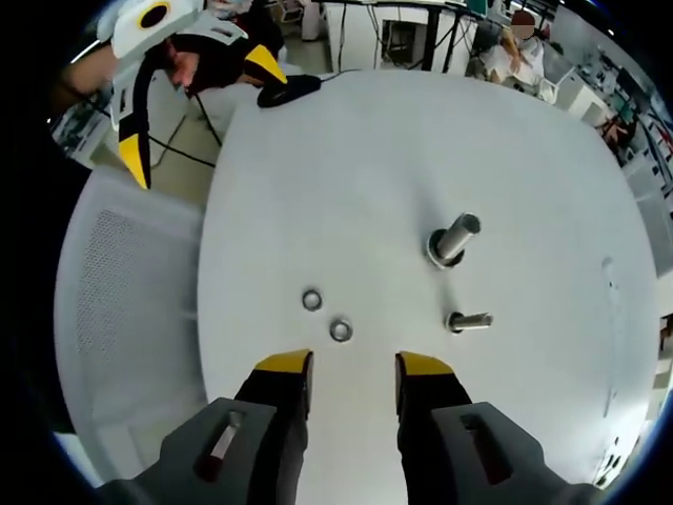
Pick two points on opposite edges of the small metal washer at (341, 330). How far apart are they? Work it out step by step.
Real size ≈ 2.2 cm
Edge pixels: (332, 321), (350, 339)
Size in the image = √((350 - 332)² + (339 - 321)²) = 25 px
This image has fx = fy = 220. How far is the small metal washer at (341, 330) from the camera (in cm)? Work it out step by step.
Distance from the camera = focal length × real size / size in the image = 220 × 2.2 / 25 = 19.4 cm
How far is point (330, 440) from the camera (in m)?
0.149
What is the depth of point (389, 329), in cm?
17.9
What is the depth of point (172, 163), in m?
1.230
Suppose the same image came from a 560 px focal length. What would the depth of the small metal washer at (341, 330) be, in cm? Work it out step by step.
Distance from the camera = focal length × real size / size in the image = 560 × 2.2 / 25 = 49.3 cm
